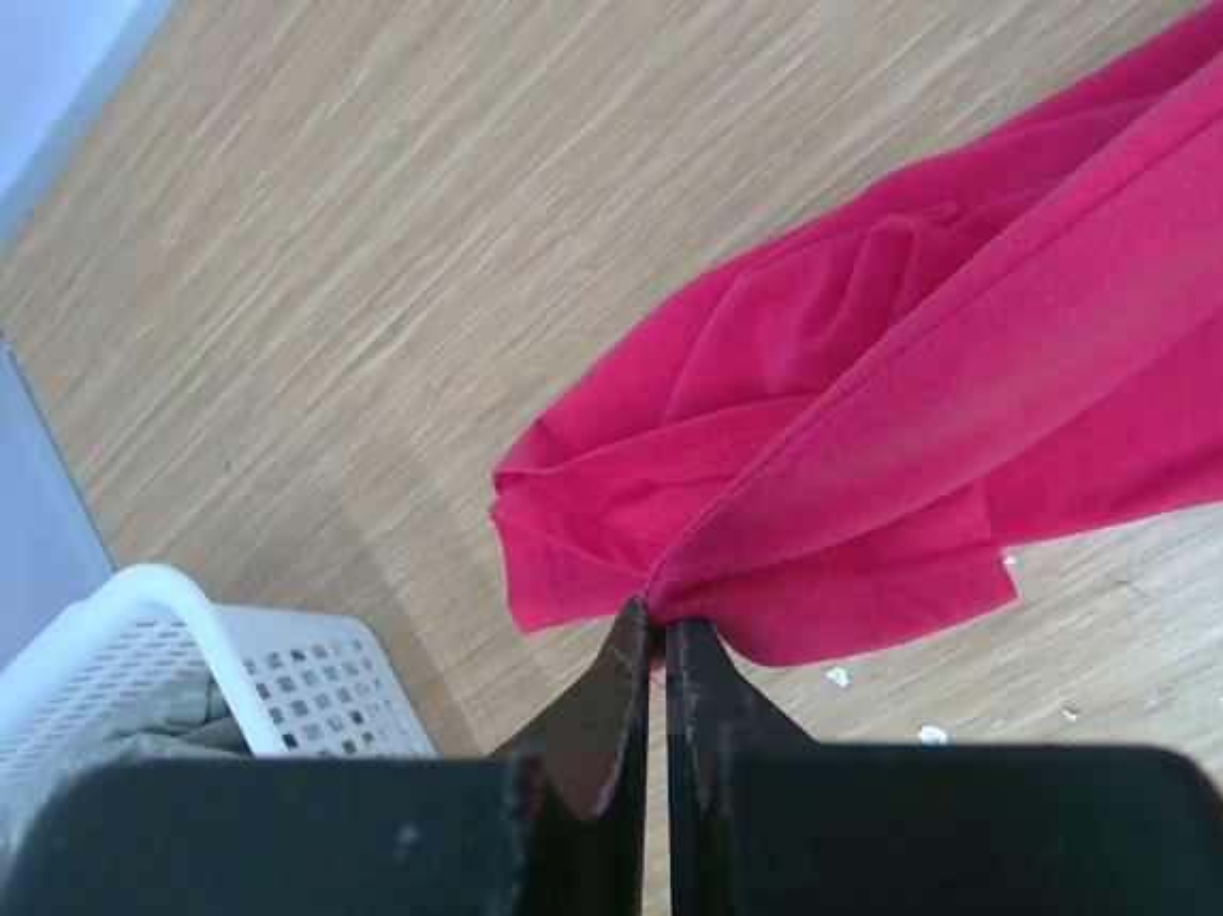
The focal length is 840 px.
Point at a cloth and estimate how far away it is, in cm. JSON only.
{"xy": [1083, 321], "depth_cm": 19.0}
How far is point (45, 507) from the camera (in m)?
0.52
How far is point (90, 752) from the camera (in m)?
0.35
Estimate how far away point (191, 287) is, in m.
0.42
